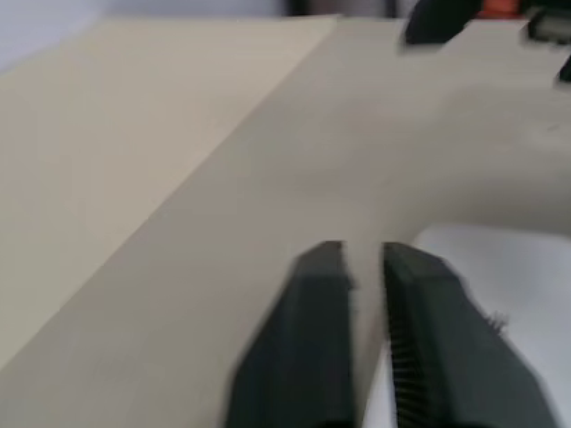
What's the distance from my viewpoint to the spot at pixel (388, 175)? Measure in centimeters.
The spot at pixel (388, 175) sits 36 cm from the camera.
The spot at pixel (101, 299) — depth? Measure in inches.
From the lens, the spot at pixel (101, 299) is about 12 in away.
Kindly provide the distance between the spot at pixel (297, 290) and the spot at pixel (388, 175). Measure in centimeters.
The straight-line distance between the spot at pixel (297, 290) and the spot at pixel (388, 175) is 29 cm.
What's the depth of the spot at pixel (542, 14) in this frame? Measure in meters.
From the lens, the spot at pixel (542, 14) is about 0.27 m away.
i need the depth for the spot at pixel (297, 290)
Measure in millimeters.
The spot at pixel (297, 290) lies at roughly 78 mm from the camera.
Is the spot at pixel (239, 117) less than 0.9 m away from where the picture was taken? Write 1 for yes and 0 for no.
1
